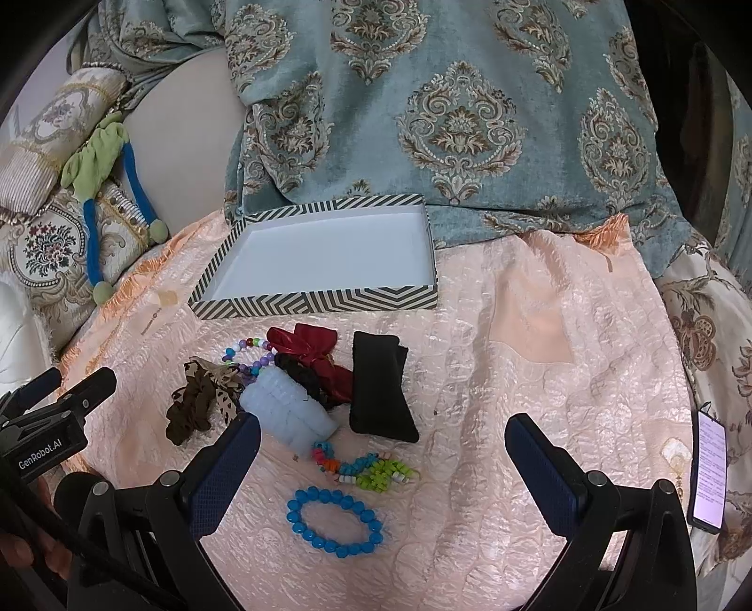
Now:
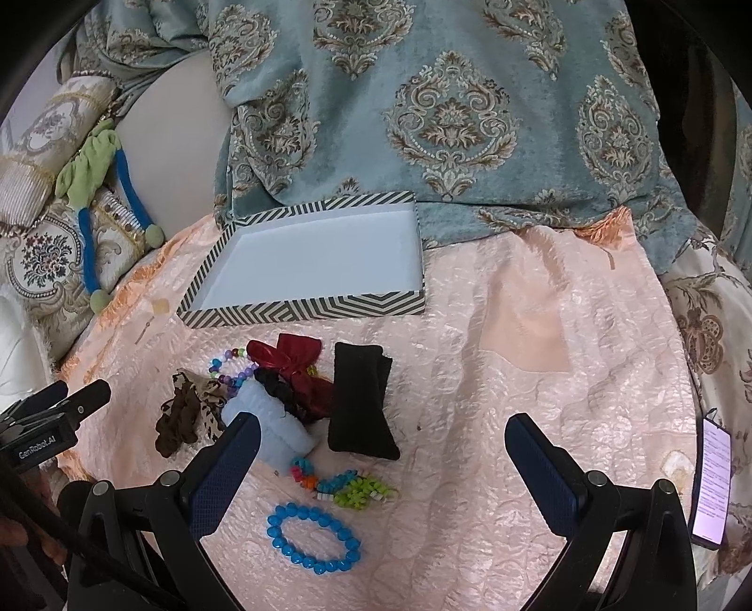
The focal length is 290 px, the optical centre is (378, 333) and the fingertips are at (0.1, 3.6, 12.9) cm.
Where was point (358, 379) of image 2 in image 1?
[377, 366]
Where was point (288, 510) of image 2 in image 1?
[310, 494]
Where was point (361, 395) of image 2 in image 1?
[380, 382]
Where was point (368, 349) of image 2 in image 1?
[385, 339]
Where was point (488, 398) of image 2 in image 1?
[500, 384]
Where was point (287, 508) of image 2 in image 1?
[308, 492]
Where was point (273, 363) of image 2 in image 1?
[293, 350]
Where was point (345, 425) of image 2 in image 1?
[366, 409]
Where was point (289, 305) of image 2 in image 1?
[305, 297]
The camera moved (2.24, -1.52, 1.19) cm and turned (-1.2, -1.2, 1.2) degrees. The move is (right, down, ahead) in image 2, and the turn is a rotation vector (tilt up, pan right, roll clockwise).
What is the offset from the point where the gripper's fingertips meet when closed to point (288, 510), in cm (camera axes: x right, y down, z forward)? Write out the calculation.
In image 1: (310, 494)
Lens distortion: too large to triangulate
Depth: about 18.0 cm
Right of the camera: about -6.7 cm
Down from the camera: about 13.1 cm
Offset = (right, down, depth) - fingertips = (-6.7, 13.1, 18.0) - (0.1, 3.6, 12.9) = (-6.8, 9.5, 5.1) cm
Between the fingers? no
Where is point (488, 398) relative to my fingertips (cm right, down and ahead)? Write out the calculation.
In image 1: (500, 384)
Lens distortion: small
Without the rotation = (500, 384) rotated by (1.2, 1.2, -1.2) degrees = (508, 376)
Parallax in y = 376 - 398 = -22 px
Pixels from centre = 376 - 333 = 43 px
Depth = (focal length * move down - pixels from centre * move ahead) / parallax = (290 * (-1.52) - 43 * 1.19) / (-22) = (-440.8 - 51.17) / (-22) = -491.97 / (-22) = 22.4 cm
Right of the camera: about 9.0 cm
Down from the camera: about 5.3 cm
Offset = (right, down, depth) - fingertips = (9.0, 5.3, 22.4) - (0.1, 3.6, 12.9) = (8.9, 1.7, 9.5) cm
Between the fingers? no
